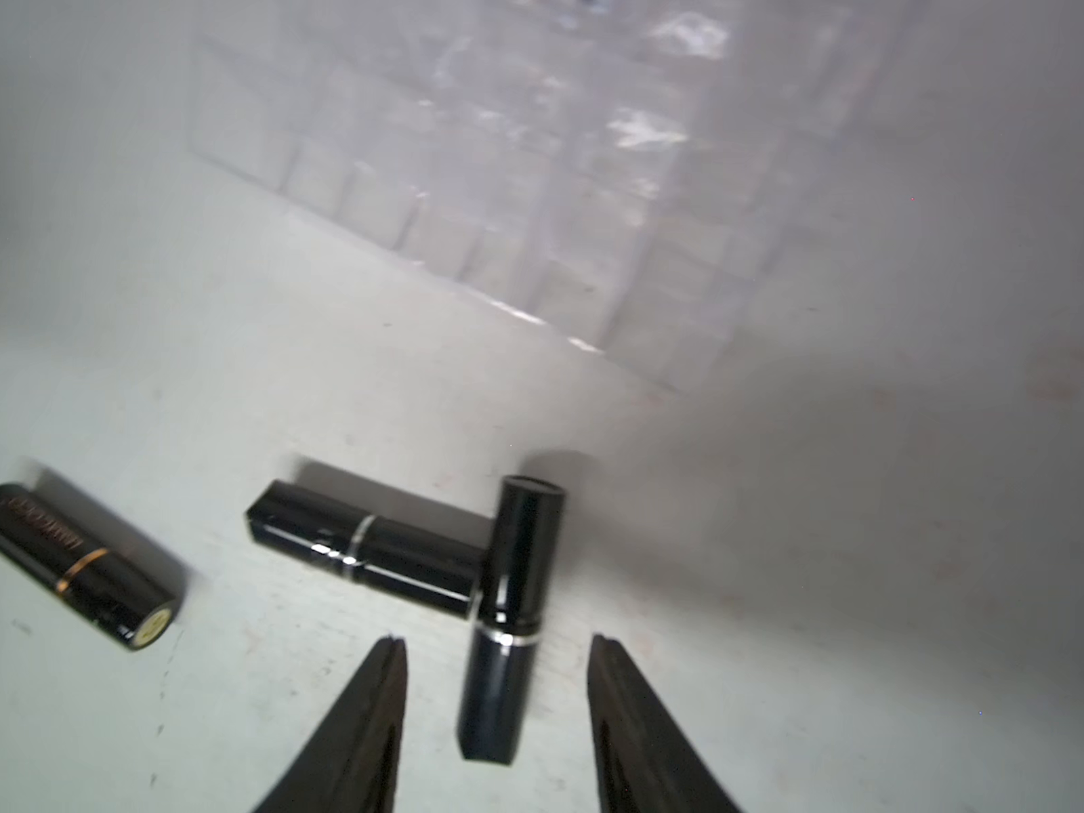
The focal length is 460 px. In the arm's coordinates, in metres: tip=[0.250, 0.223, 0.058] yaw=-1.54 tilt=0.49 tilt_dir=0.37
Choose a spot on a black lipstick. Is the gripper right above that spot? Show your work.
Black lipstick: pixel (522, 543)
Spot straight below the gripper: (513, 595)
Offset right in the image ≈ 0.002 m
Offset up in the image ≈ 0.013 m
Image right, in the arm's axes = (cos(yaw), sin(yaw)) = (cos(-1.54), sin(-1.54)) = (0.031, -1.000)
Image up, in the arm's axes = (-sin(yaw), cos(yaw)) = (1.000, 0.031)
Move = offset right · image right + offset up · image up = 0.002 · (0.031, -1.000) + 0.013 · (1.000, 0.031) = (0.013, -0.002) m
Goal = tip + move = (0.250, 0.223) + (0.013, -0.002) = (0.263, 0.221) m
Length of the move = √(0.013² + (-0.002)²) = 0.013 m
Lined up (within 0.02 m)? 0.013 < 0.02, so yes
